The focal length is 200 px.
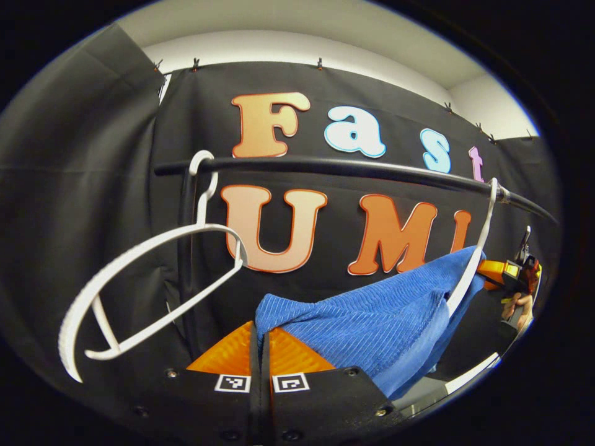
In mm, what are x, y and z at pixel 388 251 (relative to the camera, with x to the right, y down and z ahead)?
(331, 110, 652)

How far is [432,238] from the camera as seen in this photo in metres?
0.677

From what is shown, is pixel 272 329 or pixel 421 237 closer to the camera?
pixel 272 329

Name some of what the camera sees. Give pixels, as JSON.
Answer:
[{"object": "cloth", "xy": [443, 279]}, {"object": "rail", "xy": [338, 166]}]

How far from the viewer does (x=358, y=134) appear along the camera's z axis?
65.1 centimetres

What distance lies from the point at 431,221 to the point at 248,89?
0.943 metres

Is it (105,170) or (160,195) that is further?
(160,195)

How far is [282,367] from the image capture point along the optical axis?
78 mm

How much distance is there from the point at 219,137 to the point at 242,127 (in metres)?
0.094

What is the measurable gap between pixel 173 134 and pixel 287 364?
34.08 inches

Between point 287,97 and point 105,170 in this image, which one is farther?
point 287,97

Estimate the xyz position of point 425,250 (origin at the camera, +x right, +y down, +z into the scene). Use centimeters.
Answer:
(52.2, 11.8, 67.2)

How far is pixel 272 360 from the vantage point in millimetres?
85

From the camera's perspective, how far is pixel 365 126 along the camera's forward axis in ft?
2.147

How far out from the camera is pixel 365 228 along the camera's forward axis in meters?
0.636

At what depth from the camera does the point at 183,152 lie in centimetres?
62.2

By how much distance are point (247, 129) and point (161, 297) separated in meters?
0.757

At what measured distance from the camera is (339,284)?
0.649 meters
